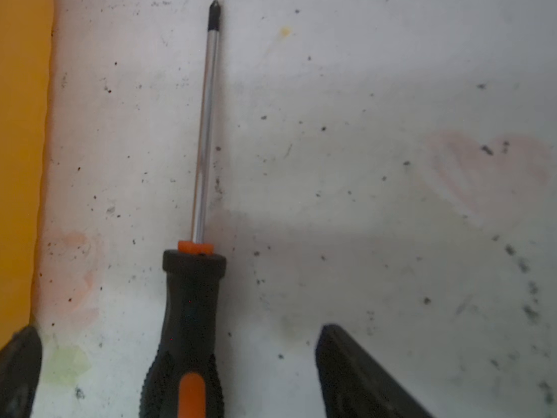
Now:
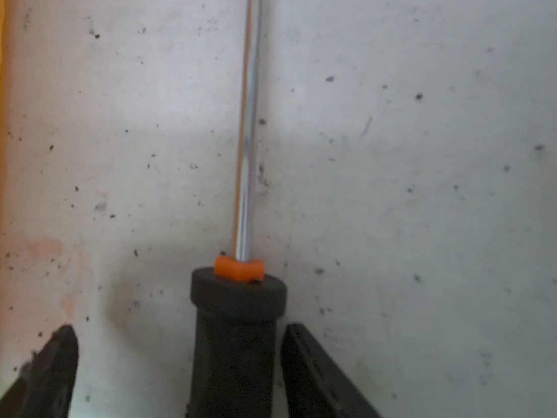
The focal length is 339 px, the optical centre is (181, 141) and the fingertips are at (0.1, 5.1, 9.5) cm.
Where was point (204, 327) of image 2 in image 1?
[169, 286]
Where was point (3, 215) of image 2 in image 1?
[47, 216]
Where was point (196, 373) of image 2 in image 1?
[164, 322]
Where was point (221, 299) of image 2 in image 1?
[179, 267]
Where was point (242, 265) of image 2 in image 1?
[196, 245]
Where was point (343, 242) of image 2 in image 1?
[273, 233]
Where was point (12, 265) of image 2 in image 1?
[52, 251]
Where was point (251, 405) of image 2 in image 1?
[198, 337]
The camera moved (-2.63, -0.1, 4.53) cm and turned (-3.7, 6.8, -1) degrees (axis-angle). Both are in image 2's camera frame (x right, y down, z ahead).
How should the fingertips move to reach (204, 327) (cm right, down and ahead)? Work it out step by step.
Match in image 1: (169, 286)
Lens distortion: small
Corrected for the turn = (169, 286) rotated by (3.7, -6.8, 1) degrees = (127, 262)
Disparity in x = 127 - 204 = -77 px
Pixels from centre = 127 - 181 = -54 px
Depth = (focal length * move right - pixels from centre * move ahead) / disparity = (339 * (-2.63) - (-54) * 4.53) / (-77) = (-891.57 - (-244.62)) / (-77) = -646.95 / (-77) = 8.4 cm
Right of the camera: about 0.6 cm
Down from the camera: about 4.3 cm
From the fingertips = (right, down, depth) - fingertips = (0.6, 4.3, 8.4) - (0.1, 5.1, 9.5) = (0.5, -0.8, -1.1) cm
Between the fingers? maybe
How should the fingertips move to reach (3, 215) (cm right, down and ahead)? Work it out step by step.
Match in image 1: (47, 216)
Lens distortion: small, but non-square pixels can throw off triangulation
Depth: about 11.7 cm
Right of the camera: about -6.1 cm
Down from the camera: about 2.4 cm
From the fingertips = (right, down, depth) - fingertips = (-6.1, 2.4, 11.7) - (0.1, 5.1, 9.5) = (-6.2, -2.7, 2.2) cm
Between the fingers? no
